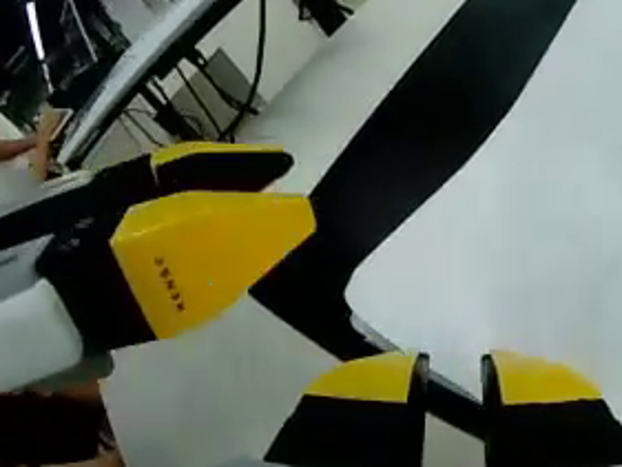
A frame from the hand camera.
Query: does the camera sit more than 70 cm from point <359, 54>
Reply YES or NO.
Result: NO
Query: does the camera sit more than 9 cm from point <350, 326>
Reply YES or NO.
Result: YES
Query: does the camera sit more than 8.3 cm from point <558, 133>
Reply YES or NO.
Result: YES
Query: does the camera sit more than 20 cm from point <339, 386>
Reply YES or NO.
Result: NO
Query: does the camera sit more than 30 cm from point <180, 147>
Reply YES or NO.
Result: NO
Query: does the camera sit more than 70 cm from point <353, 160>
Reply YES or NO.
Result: NO
